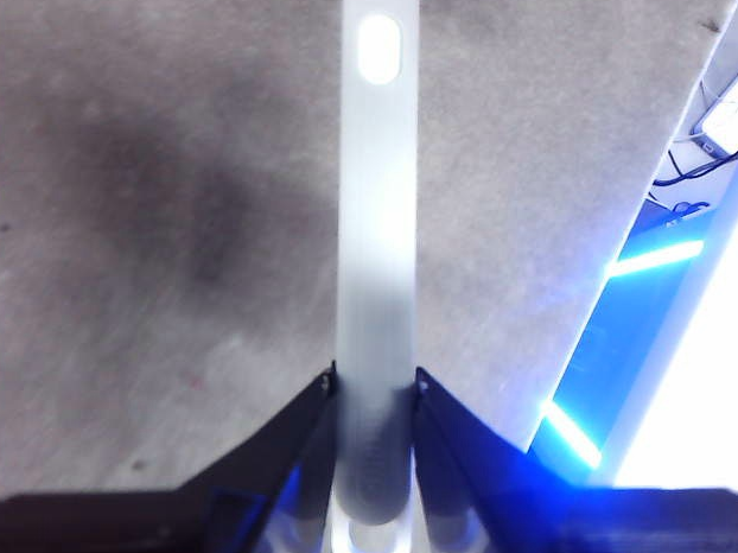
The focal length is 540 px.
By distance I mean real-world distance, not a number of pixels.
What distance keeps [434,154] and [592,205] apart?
0.074m

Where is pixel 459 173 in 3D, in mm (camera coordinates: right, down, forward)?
(41, -46, 243)

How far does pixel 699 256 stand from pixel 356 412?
0.720 ft

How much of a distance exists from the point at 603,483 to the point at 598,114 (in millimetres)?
165

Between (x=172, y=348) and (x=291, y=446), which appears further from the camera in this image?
(x=172, y=348)

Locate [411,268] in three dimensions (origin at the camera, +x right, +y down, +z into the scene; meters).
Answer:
(0.009, -0.002, 0.117)

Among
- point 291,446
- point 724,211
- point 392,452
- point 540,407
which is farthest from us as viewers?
point 724,211

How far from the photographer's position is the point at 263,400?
0.794 ft

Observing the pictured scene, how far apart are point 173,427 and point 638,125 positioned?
0.814 ft

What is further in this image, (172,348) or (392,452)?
(172,348)

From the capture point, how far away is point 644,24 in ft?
0.796

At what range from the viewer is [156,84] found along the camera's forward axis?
0.247m

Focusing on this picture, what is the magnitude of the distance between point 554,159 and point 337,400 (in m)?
0.173

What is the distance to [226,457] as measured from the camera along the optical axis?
89mm

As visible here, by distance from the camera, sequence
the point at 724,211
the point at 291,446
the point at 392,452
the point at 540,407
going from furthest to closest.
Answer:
the point at 724,211 → the point at 540,407 → the point at 392,452 → the point at 291,446

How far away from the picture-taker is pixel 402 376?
116 mm

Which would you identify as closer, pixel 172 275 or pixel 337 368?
pixel 337 368

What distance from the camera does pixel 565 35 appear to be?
0.798ft

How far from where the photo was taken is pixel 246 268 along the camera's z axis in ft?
0.799

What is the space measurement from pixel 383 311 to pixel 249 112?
16.5cm

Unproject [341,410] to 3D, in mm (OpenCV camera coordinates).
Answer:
(-6, 29, 117)

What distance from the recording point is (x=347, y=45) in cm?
11.7

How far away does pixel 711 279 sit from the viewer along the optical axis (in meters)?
0.244
